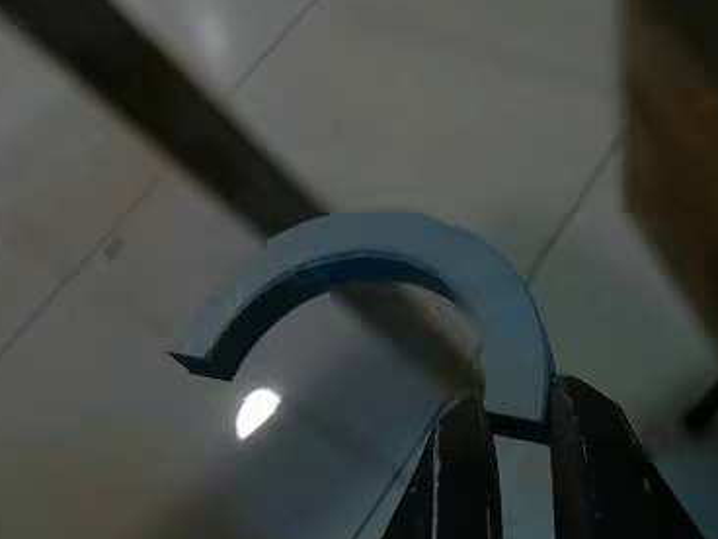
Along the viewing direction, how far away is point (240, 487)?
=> 91.2 cm
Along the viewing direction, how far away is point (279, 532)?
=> 86.5 cm
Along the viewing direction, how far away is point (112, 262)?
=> 110.9 cm
